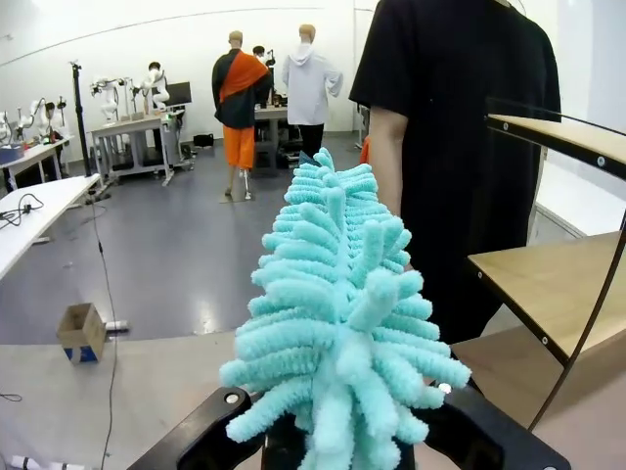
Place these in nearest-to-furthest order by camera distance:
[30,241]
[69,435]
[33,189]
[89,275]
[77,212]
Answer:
[30,241]
[69,435]
[33,189]
[89,275]
[77,212]

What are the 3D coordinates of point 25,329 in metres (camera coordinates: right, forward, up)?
(-1.849, 1.678, -0.570)

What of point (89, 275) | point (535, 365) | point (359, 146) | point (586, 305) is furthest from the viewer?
point (359, 146)

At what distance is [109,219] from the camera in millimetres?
3111

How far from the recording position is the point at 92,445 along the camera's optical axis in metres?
1.10

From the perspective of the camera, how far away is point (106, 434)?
1.17 m

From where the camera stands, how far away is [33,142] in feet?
10.88

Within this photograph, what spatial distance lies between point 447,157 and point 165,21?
5.42m

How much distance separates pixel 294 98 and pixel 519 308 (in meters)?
2.88

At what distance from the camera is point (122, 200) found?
139.70 inches

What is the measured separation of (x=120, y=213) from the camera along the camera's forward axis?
322.1cm

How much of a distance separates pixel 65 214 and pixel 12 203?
2.51 m

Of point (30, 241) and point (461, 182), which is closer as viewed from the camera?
point (461, 182)

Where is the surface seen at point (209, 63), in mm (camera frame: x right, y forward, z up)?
(-1607, 4841, 2740)

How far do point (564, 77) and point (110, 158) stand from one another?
4.78 metres

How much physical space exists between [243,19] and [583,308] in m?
5.75

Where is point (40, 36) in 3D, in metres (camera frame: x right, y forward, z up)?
(-4.206, 3.558, 3.137)

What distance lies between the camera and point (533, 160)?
627mm

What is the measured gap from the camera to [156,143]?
4643mm

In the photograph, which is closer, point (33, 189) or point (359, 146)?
point (33, 189)

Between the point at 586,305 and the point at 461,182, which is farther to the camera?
the point at 461,182

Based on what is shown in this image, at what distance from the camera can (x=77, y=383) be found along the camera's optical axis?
4.547ft

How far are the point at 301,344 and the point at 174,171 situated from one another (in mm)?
4755
